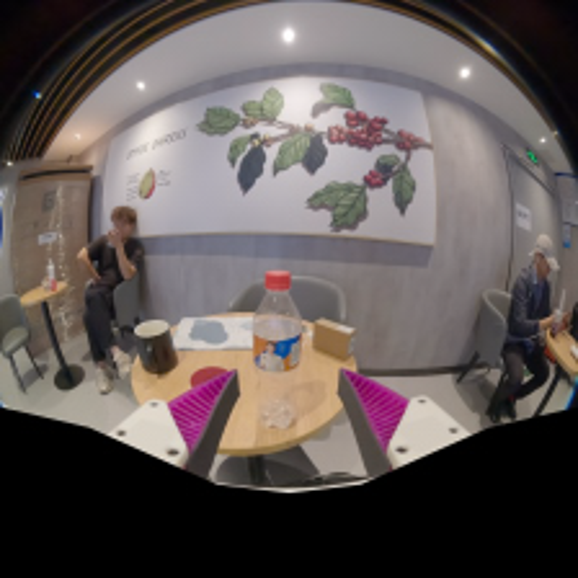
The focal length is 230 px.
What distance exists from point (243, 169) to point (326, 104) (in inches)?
28.53

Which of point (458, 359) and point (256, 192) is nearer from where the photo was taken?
point (256, 192)

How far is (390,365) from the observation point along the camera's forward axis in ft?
5.20

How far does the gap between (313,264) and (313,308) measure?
1.036ft

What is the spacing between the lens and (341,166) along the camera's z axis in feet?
3.98

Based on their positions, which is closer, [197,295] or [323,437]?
[323,437]

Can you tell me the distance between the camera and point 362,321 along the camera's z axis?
1513mm

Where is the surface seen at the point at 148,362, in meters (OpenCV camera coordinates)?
(-0.304, 0.161, 0.399)

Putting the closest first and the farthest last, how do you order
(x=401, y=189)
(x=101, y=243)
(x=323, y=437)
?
(x=323, y=437)
(x=401, y=189)
(x=101, y=243)

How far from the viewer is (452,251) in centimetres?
125.8

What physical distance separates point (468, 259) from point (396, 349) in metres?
0.89

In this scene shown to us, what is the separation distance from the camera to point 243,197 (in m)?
1.38

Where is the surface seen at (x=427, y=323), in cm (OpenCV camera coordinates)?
(102.3, 26.5, 143.7)

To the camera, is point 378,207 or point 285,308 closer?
point 285,308

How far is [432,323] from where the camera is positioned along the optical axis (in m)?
1.43

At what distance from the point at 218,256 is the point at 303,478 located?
1482 mm

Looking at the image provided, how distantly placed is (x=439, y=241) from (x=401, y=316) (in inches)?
23.52

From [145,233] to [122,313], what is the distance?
27.89 inches

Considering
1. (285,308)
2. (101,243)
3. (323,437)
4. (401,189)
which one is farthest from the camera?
(101,243)

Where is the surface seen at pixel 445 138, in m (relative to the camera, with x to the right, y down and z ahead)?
(1.121, -1.077, 1.019)

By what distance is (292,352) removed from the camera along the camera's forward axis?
265 mm

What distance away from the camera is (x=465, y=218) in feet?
3.84

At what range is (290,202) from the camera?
1.34m
